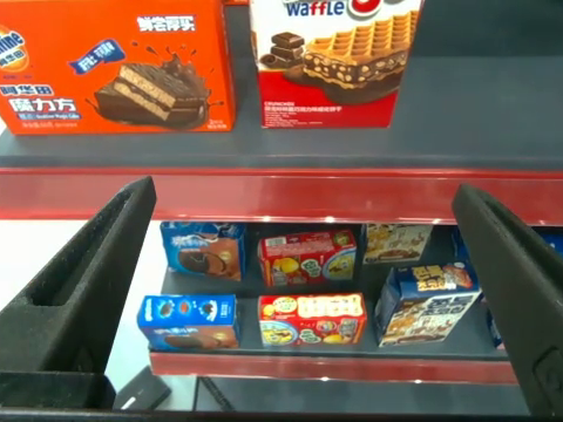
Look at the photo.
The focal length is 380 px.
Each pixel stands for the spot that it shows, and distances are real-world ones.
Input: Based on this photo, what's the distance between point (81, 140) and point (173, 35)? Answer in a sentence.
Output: The distance is about 11.4 centimetres.
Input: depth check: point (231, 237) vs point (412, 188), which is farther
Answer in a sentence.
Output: Point (231, 237) is deeper.
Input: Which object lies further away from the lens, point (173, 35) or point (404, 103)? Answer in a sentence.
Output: Point (404, 103) is further.
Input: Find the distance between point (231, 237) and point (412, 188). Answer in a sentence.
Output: I get 37.0 centimetres.
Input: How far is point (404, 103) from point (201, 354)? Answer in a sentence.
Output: It's about 44.9 centimetres.
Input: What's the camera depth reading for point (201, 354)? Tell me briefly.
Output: Close to 57.2 centimetres.
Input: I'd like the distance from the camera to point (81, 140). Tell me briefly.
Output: Close to 28.6 centimetres.
